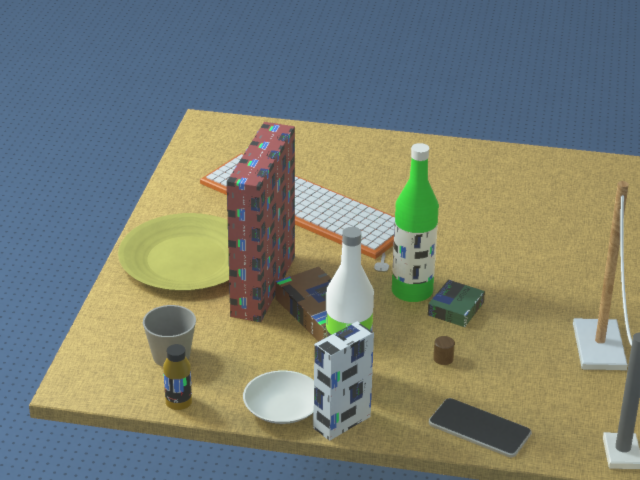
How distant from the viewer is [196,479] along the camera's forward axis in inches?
135.48

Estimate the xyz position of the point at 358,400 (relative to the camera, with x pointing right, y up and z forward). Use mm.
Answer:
(62, -257, 2413)

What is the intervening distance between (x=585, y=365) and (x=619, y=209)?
0.288m

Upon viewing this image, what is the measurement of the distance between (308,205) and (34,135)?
1983mm

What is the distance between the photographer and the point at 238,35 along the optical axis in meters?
5.306

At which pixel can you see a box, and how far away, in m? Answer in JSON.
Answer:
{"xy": [261, 220], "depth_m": 2.551}

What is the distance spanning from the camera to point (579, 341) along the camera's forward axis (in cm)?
260.5

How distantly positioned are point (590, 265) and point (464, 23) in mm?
2713

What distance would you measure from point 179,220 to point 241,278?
328 millimetres

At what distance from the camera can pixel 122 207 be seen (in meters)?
4.379

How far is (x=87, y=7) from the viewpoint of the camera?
17.973 ft

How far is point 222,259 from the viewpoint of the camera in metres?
2.816

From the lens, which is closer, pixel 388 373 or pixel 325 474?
pixel 388 373

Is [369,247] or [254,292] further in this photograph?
[369,247]

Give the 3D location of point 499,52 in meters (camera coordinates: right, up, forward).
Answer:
(0.622, 0.650, 5.221)

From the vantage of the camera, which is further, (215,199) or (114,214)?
(114,214)

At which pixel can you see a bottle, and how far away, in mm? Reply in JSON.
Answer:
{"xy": [177, 378], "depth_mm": 2429}

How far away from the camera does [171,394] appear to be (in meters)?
2.450

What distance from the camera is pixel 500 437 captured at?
2408 mm
